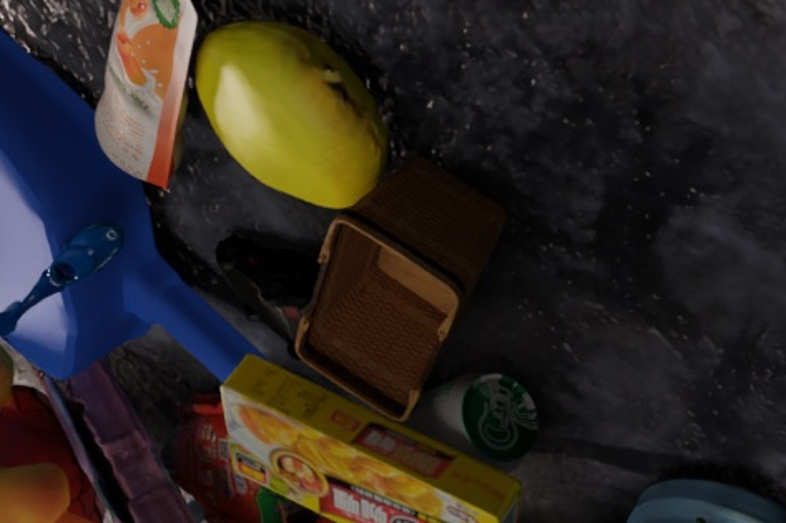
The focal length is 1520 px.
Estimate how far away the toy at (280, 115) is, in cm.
64.6
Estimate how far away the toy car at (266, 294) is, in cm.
74.9
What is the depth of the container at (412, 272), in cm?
67.1
